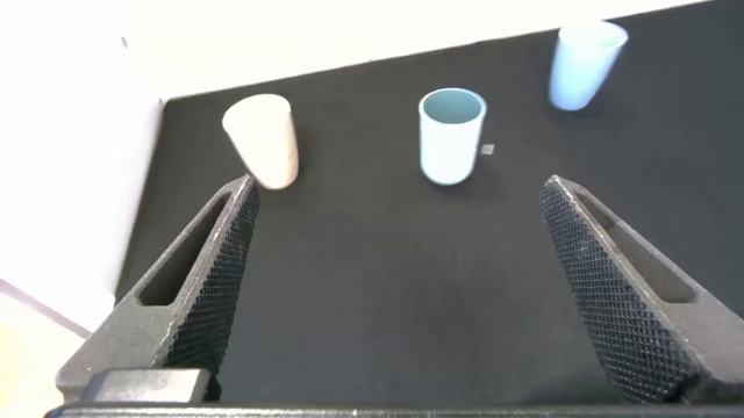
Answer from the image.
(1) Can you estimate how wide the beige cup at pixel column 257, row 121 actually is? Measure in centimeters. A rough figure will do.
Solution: 7 centimeters
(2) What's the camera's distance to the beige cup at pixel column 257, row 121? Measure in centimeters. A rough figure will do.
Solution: 46 centimeters
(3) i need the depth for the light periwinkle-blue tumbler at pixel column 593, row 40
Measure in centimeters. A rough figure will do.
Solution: 50 centimeters
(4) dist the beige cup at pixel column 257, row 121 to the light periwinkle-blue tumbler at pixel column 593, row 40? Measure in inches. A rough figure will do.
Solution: 18 inches
